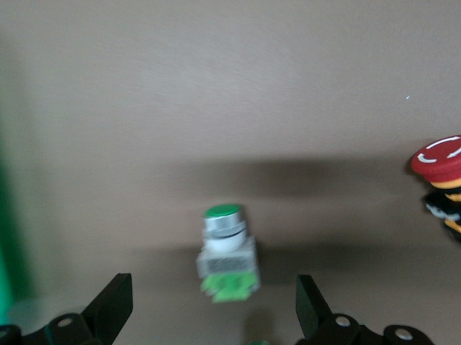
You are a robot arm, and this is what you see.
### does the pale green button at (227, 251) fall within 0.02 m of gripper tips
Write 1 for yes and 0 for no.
0

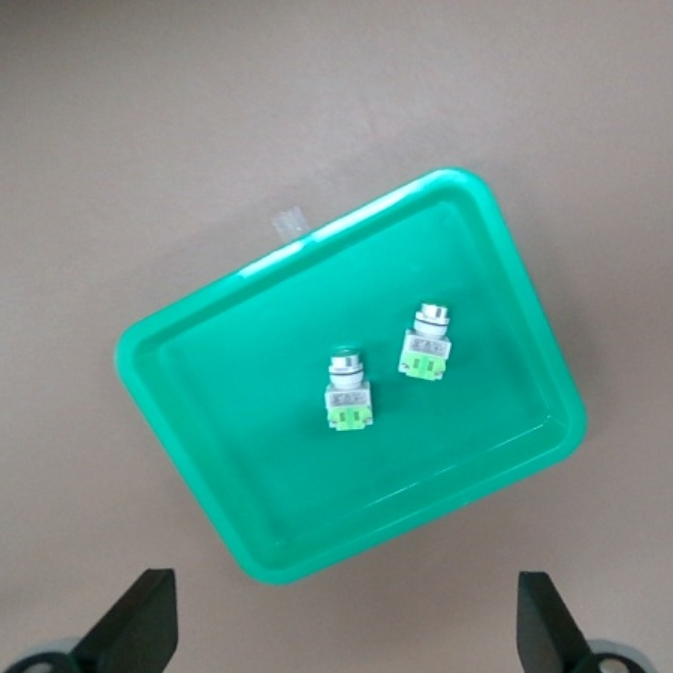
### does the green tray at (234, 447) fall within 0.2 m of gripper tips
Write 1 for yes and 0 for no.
0

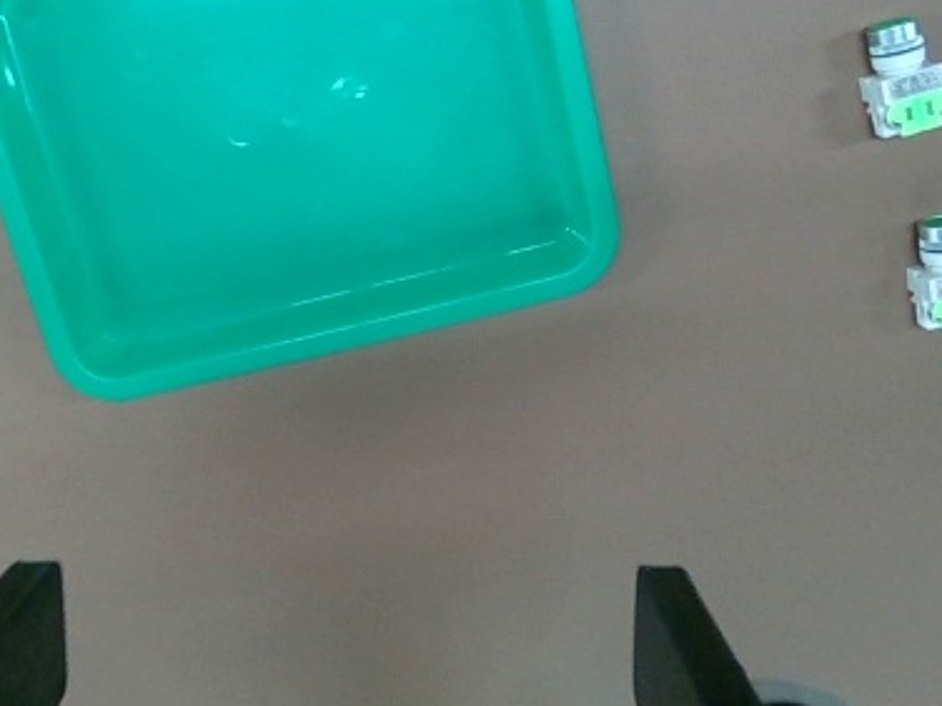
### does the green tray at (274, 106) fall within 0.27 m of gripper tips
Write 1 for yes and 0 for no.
0

